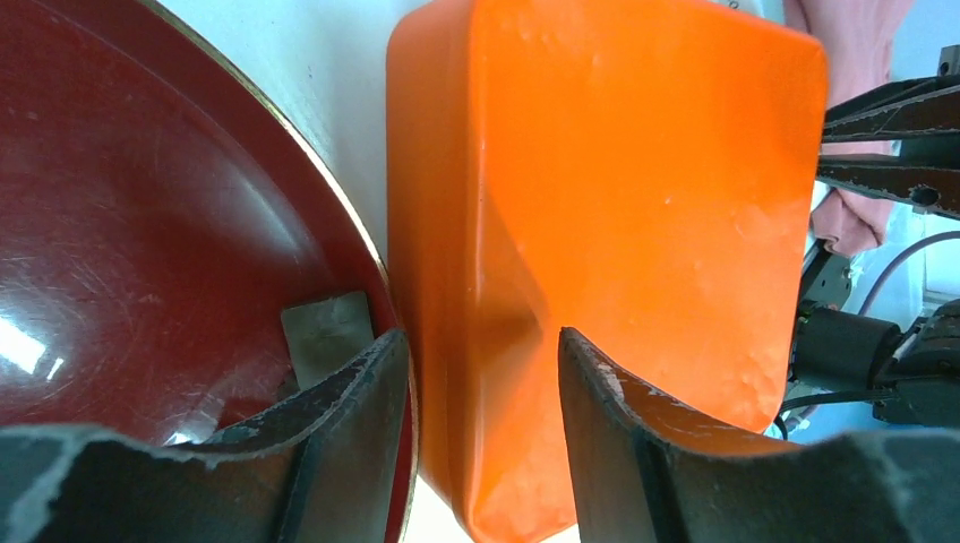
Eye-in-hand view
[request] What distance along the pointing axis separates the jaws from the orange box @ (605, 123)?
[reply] Only counting the approach direction, the orange box @ (605, 123) is forward of the fingertip plane by 5 cm.
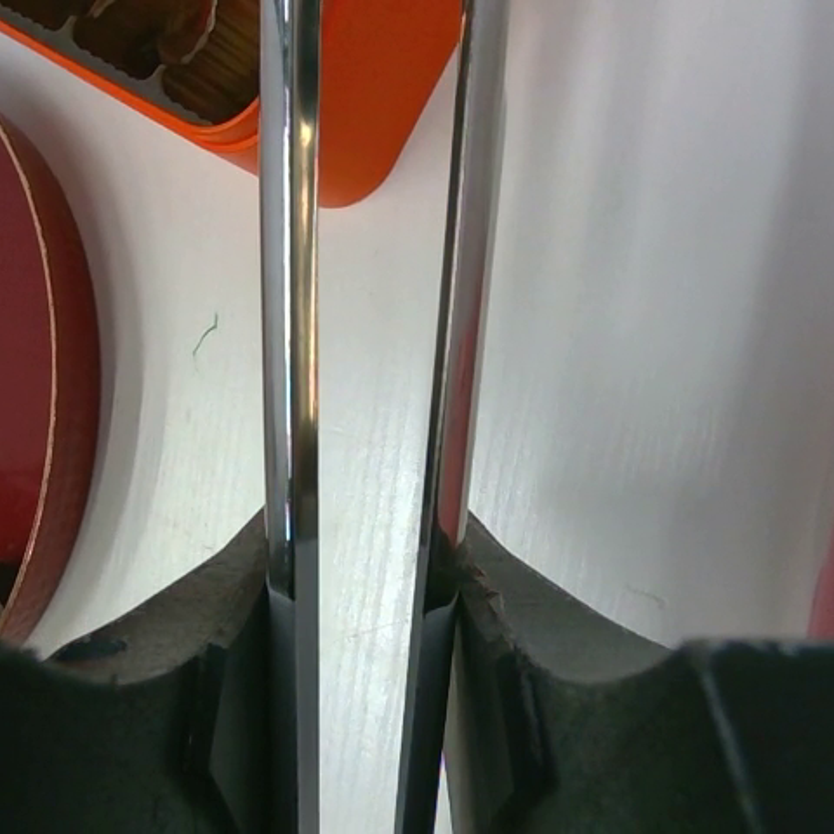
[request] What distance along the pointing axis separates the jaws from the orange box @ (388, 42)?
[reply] Only counting the approach direction, the orange box @ (388, 42) is forward of the fingertip plane by 11 cm.
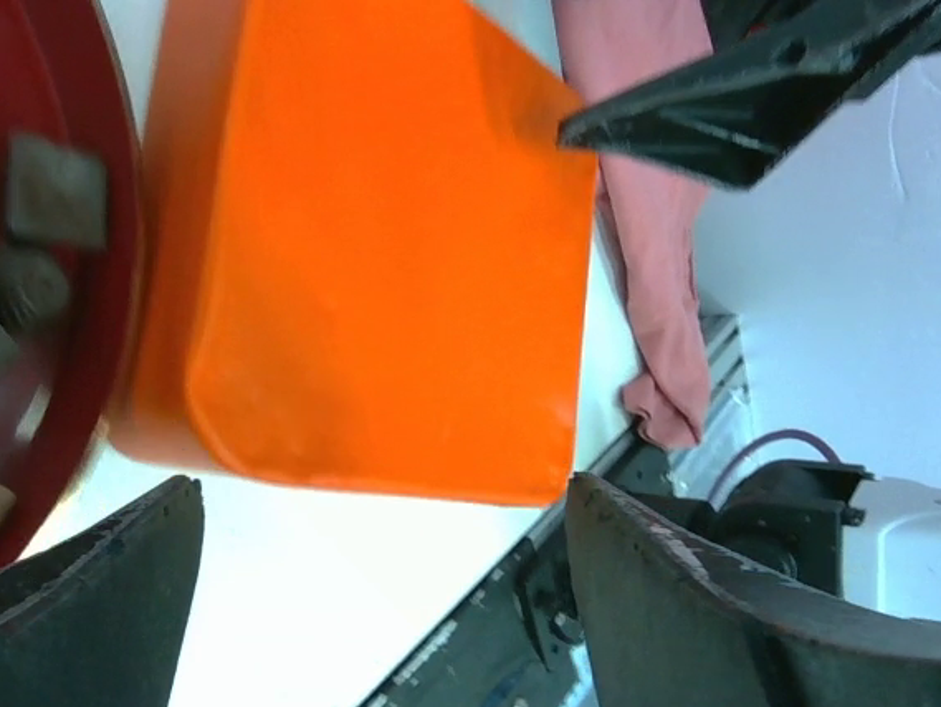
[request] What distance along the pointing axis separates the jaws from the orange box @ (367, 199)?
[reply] Only counting the approach direction, the orange box @ (367, 199) is forward of the fingertip plane by 12 cm.
